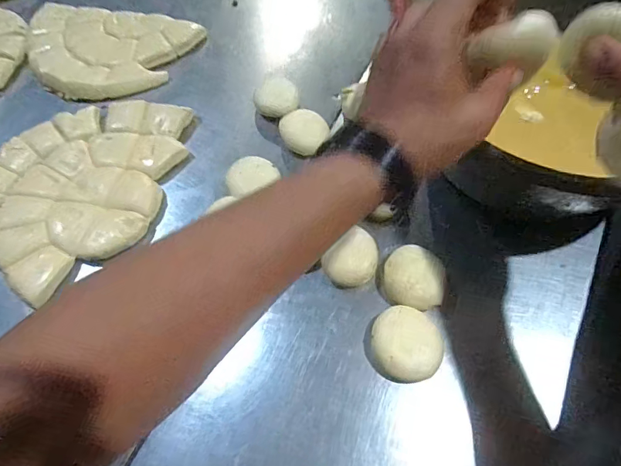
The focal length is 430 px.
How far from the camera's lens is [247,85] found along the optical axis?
1.892ft

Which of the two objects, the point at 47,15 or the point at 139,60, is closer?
the point at 139,60

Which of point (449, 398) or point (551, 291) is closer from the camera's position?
point (449, 398)

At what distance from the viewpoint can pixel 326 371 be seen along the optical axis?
1.272 feet

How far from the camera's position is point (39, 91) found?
0.603 metres

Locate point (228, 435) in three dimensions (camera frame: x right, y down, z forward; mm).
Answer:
(-70, 174, 370)

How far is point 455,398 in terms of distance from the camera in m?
0.364

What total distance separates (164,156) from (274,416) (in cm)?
31.2

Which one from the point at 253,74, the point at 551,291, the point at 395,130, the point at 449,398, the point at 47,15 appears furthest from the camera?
the point at 47,15

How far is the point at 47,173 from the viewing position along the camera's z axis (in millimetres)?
501

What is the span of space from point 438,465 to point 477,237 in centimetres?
21.8

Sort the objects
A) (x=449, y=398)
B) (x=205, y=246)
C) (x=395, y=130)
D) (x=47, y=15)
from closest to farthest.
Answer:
(x=205, y=246), (x=395, y=130), (x=449, y=398), (x=47, y=15)

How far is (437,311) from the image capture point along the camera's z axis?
0.400m

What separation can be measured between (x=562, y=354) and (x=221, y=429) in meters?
0.306

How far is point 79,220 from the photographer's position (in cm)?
46.3

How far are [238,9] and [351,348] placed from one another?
0.530m

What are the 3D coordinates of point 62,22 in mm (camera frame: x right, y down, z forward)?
(-371, -315, 640)

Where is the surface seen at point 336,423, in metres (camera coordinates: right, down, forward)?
(0.022, 0.163, 0.369)

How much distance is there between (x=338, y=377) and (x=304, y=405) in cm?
3.9

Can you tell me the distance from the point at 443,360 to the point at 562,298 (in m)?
0.135

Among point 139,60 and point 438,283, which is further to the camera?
point 139,60

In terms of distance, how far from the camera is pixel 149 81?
0.579 metres

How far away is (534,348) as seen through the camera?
38.6 centimetres
